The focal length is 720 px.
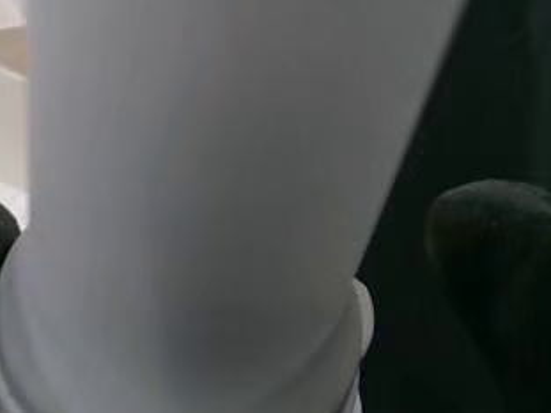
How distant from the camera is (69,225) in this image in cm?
6.2

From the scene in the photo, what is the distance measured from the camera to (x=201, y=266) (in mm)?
57

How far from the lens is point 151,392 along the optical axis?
0.210 feet

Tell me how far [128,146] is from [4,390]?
32mm

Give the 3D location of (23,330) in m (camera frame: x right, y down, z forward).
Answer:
(-0.025, 0.013, 0.070)

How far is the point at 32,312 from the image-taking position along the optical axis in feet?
0.23

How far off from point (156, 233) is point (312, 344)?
2.0cm

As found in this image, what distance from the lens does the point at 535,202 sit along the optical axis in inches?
3.56

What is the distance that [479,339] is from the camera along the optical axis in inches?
3.76

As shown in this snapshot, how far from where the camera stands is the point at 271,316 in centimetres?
6.1

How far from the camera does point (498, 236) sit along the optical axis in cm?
8.8

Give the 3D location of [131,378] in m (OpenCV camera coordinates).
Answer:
(-0.013, 0.015, 0.064)

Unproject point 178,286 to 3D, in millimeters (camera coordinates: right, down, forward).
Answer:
(-8, 6, 58)

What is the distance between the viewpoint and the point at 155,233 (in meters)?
0.06
